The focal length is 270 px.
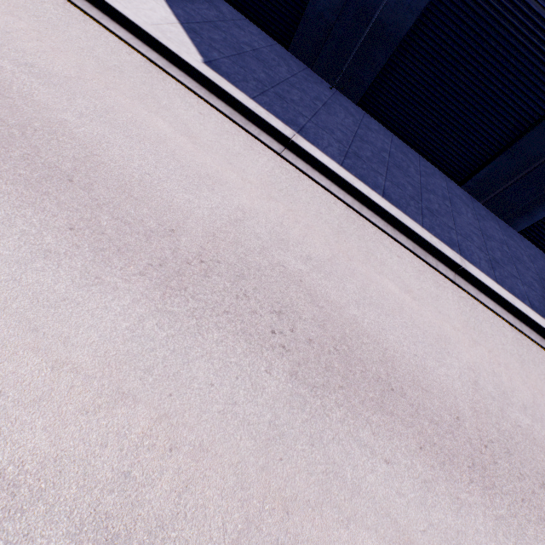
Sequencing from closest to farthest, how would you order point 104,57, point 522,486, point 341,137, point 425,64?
point 522,486 < point 104,57 < point 341,137 < point 425,64

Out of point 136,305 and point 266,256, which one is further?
point 266,256

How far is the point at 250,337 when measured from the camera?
3.28m

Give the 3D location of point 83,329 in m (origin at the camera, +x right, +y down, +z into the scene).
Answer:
(-1.77, 0.53, 2.54)

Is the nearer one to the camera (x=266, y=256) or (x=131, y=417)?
(x=131, y=417)

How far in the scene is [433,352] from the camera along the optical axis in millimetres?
4723

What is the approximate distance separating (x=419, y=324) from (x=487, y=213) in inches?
312

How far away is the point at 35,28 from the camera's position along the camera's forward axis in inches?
175

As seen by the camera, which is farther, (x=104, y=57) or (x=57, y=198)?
(x=104, y=57)

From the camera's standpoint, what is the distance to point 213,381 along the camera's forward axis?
2.82m

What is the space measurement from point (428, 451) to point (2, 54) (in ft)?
26.2

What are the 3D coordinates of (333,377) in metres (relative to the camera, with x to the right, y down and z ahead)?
(0.79, 1.36, 3.52)

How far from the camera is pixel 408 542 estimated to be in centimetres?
286

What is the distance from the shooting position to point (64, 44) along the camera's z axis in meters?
4.56

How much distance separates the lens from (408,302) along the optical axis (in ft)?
17.0

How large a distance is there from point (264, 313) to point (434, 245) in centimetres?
498

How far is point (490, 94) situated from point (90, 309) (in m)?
12.1

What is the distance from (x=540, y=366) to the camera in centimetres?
623

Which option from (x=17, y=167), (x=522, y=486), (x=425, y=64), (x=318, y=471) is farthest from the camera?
(x=425, y=64)

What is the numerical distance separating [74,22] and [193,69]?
84.4 inches

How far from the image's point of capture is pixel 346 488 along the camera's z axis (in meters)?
2.87

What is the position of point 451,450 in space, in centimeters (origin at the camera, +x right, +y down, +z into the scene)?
(248, 246, 378)

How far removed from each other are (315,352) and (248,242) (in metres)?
1.85
